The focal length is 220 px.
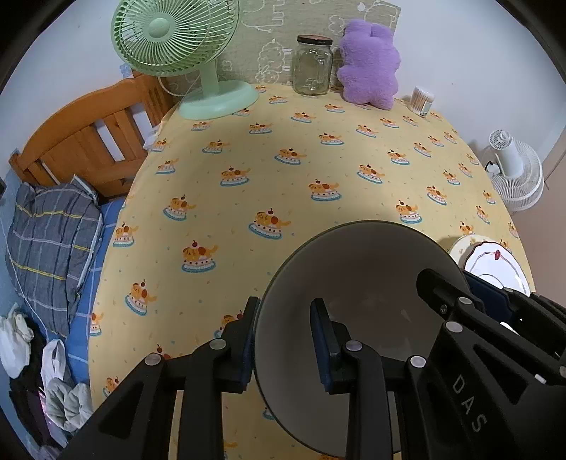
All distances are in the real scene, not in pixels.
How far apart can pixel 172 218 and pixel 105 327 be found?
0.156 metres

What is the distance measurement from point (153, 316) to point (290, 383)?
0.162 meters

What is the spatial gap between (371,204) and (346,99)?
30.0 cm

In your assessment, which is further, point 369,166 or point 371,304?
point 369,166

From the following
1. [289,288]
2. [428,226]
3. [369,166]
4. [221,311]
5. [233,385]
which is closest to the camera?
[233,385]

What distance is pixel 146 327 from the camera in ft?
0.580

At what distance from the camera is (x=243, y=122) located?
0.325 meters

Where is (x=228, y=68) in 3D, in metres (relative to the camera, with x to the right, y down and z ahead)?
(-0.137, -0.431, 0.379)

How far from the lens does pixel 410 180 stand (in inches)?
10.96

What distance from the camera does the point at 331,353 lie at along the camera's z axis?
0.238 ft

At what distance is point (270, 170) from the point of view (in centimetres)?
27.2

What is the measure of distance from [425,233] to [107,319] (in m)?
0.397

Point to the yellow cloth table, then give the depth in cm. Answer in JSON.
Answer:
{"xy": [283, 149], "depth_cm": 29.3}

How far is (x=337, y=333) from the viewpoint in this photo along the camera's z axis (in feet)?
0.284

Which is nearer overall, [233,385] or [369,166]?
[233,385]

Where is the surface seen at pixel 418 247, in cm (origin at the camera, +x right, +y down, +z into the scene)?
(7.8, 0.0, 11.1)

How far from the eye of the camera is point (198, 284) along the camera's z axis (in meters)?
0.201

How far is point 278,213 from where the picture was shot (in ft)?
0.790
